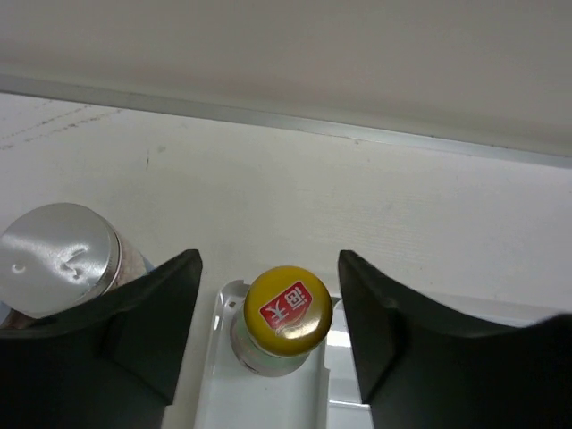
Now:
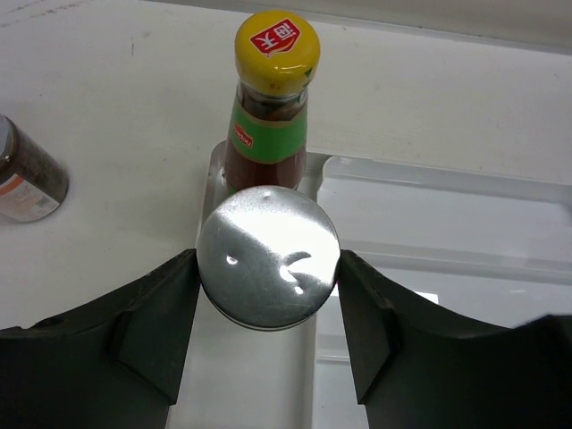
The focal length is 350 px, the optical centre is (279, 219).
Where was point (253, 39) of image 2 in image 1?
[262, 310]
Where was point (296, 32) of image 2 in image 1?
[308, 298]
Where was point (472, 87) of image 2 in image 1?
[486, 205]
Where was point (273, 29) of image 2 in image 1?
[284, 296]
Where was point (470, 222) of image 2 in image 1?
hidden
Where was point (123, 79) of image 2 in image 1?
[136, 196]
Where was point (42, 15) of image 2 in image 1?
[64, 129]
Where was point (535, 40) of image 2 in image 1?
[548, 154]
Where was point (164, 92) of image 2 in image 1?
[175, 210]
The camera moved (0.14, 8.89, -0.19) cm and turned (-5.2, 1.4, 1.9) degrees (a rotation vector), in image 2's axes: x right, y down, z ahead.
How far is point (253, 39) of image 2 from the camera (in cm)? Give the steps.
In image 1: (262, 310)
Lens distortion: small
With the camera's turn undone = (262, 310) rotated by (5.2, -1.4, -1.9) degrees = (256, 278)
Shift in y = 278 − 39 = 239 px
Pixels from centre = 278 − 219 = 59 px
Depth = (focal length × move down − pixels from centre × move ahead) / shift = (350 × 8.89 − 59 × (-0.19)) / 239 = (3111.5 − (-11.21)) / 239 = 3122.71 / 239 = 13.1 cm
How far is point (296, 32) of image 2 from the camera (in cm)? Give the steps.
In image 1: (308, 298)
Lens distortion: small
With the camera's turn undone = (308, 298) rotated by (5.2, -1.4, -1.9) degrees = (301, 264)
Shift in y = 264 − 32 = 232 px
Pixels from centre = 264 − 219 = 45 px
Depth = (focal length × move down − pixels from centre × move ahead) / shift = (350 × 8.89 − 45 × (-0.19)) / 232 = (3111.5 − (-8.55)) / 232 = 3120.05 / 232 = 13.4 cm
